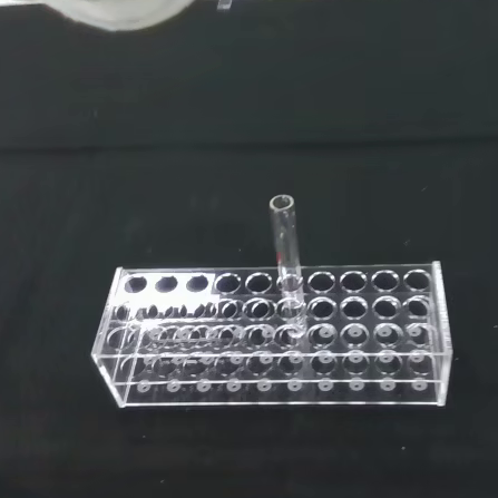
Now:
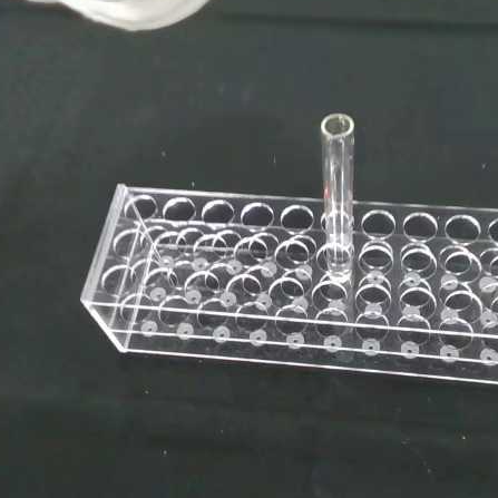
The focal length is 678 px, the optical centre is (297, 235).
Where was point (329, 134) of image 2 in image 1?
[275, 208]
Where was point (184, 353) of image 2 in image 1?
[173, 403]
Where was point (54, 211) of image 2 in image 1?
[59, 302]
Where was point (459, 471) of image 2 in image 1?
[401, 474]
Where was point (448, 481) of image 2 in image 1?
[392, 483]
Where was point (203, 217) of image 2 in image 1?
[185, 287]
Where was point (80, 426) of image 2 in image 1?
[89, 468]
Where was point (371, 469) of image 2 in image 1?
[330, 479]
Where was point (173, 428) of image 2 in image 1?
[166, 462]
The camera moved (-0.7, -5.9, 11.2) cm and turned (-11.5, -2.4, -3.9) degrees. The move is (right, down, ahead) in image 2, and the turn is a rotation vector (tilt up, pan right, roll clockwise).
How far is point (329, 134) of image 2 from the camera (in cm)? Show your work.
In image 1: (275, 208)
Lens distortion: small
With the camera's turn undone = (275, 208) rotated by (11.5, 2.4, 3.9) degrees = (310, 68)
Parallax in y = 68 - 134 = -66 px
Pixels from centre = 68 - 235 = -167 px
Depth = (focal length * move down - pixels from centre * move ahead) / parallax = (678 * (-5.9) - (-167) * 11.2) / (-66) = (-4000.2 - (-1870.4)) / (-66) = -2129.8 / (-66) = 32.3 cm
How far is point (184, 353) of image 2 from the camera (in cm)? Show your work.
In image 1: (173, 403)
Lens distortion: small
With the camera's turn undone = (173, 403) rotated by (11.5, 2.4, 3.9) degrees = (199, 256)
Parallax in y = 256 - 353 = -97 px
Pixels from centre = 256 - 235 = 21 px
Depth = (focal length * move down - pixels from centre * move ahead) / parallax = (678 * (-5.9) - 21 * 11.2) / (-97) = (-4000.2 - 235.2) / (-97) = -4235.4 / (-97) = 43.7 cm
